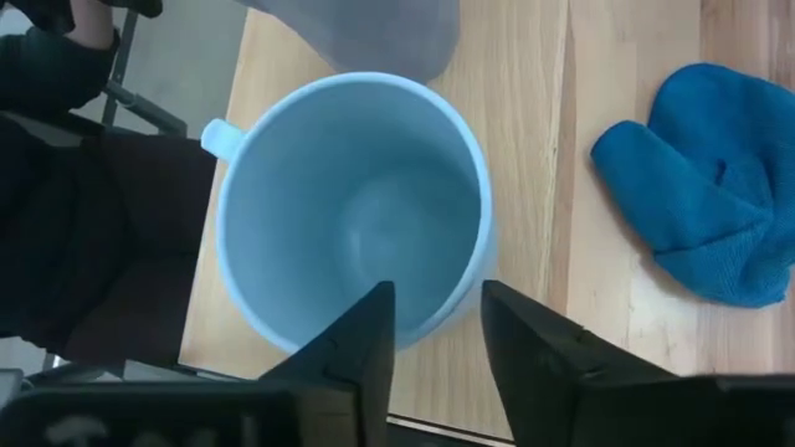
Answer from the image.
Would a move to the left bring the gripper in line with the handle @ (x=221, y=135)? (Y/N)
Y
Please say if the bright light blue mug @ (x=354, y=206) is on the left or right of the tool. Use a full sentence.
Horizontally, the bright light blue mug @ (x=354, y=206) is offset from the gripper to the left.
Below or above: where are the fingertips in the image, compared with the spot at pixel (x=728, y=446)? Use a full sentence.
In the image, the fingertips are above the spot at pixel (x=728, y=446).
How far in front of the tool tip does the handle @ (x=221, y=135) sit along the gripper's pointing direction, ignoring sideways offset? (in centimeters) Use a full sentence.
Moving straight along its axis, the tool tip reaches the level of the handle @ (x=221, y=135) after 5.7 centimeters.
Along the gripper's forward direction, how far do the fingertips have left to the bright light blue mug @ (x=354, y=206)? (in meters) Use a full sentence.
The fingertips would draw level with the bright light blue mug @ (x=354, y=206) after a forward move of 0.076 meters.
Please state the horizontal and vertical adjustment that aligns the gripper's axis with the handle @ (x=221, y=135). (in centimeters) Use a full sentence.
The in-plane displacement from the gripper axis to the handle @ (x=221, y=135) amounts to 7.7 centimeters to the left and 3.4 centimeters up.
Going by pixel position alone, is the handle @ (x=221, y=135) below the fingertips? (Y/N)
N.
